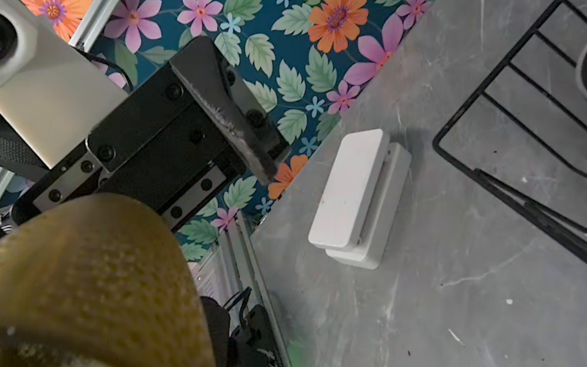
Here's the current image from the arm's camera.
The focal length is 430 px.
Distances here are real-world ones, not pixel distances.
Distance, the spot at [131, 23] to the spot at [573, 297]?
They're about 59.3 cm apart.
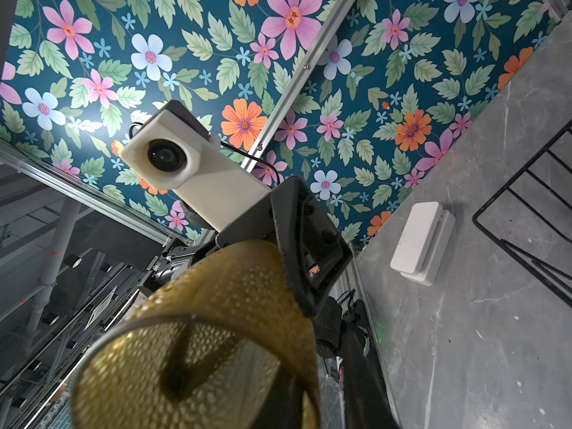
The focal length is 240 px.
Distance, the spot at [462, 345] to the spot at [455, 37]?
They're about 61.2 cm apart.
